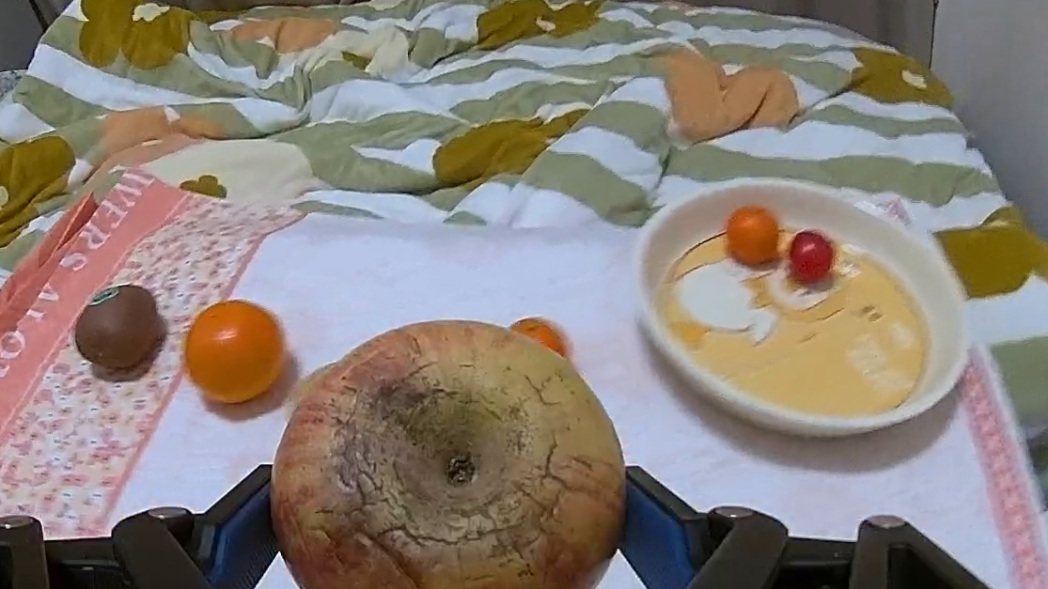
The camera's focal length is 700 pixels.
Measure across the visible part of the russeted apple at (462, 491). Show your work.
True size ≈ 6.0 cm
Endpoints: (271, 491), (624, 491)
Apparent size = 624 - 271 = 353 px
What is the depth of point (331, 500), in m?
0.108
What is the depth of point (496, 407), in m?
0.116
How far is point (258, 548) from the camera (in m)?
0.113
